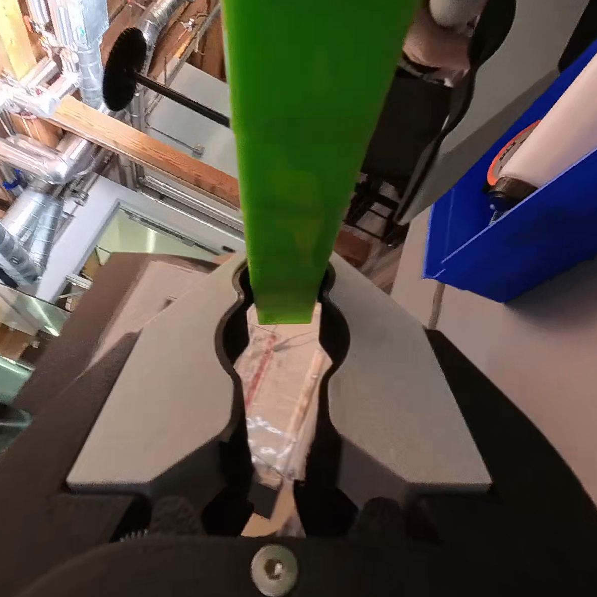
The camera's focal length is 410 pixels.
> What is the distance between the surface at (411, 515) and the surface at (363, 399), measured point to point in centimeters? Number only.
2.1
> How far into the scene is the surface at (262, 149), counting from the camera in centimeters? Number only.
5.8
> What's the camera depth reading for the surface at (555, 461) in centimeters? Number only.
6.8
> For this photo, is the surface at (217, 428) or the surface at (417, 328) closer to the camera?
surface at (217, 428)
